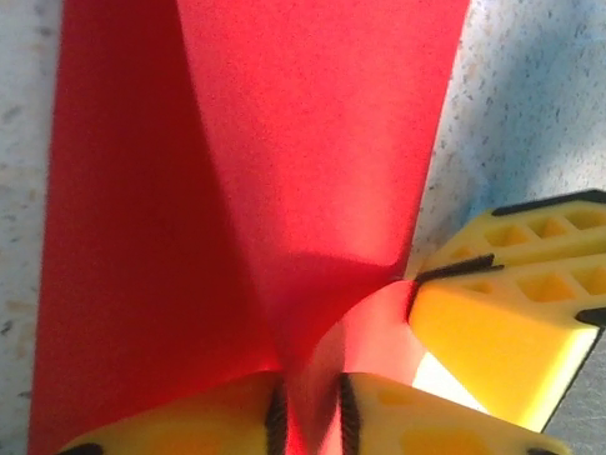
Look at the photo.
- sheet visible? Reply YES or NO.
- YES
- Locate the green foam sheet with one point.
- I don't see any green foam sheet in this image.
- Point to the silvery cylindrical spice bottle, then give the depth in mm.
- I can't answer that: there isn't a silvery cylindrical spice bottle in the photo.
